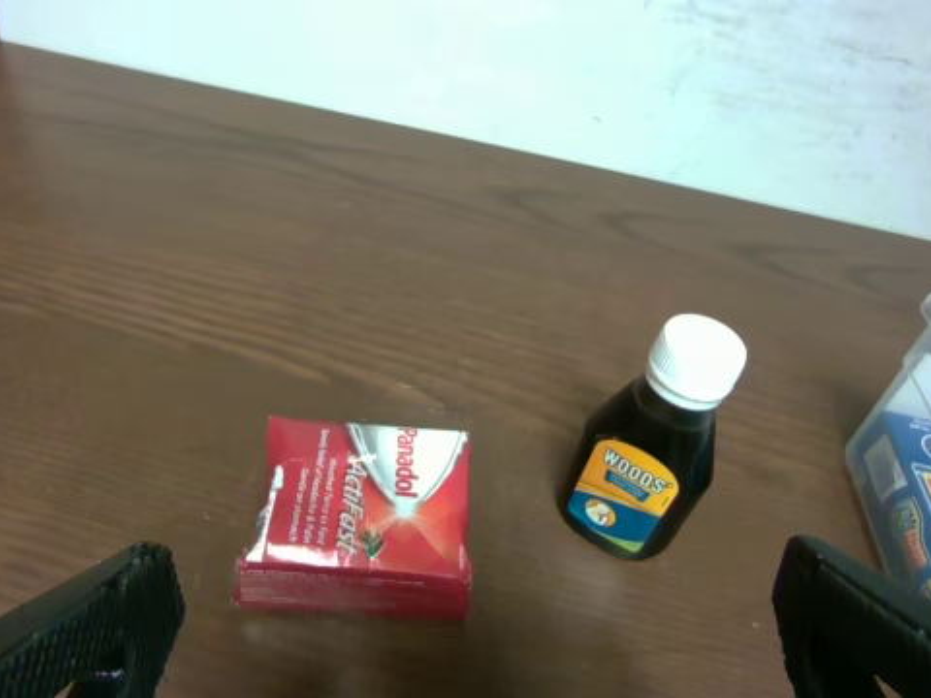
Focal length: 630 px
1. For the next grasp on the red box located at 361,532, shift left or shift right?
Left
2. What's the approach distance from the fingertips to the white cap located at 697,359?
Around 12.0 cm
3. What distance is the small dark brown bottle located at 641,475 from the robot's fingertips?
Around 16.5 cm
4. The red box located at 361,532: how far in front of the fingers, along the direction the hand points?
Around 10.9 cm
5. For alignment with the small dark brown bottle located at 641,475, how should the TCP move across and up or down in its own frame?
Right 7.0 cm, down 7.9 cm
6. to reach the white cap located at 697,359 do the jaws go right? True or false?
True
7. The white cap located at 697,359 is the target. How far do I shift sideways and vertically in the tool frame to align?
Right 8.0 cm, down 2.5 cm
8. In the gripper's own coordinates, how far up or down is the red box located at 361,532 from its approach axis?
Down 9.0 cm
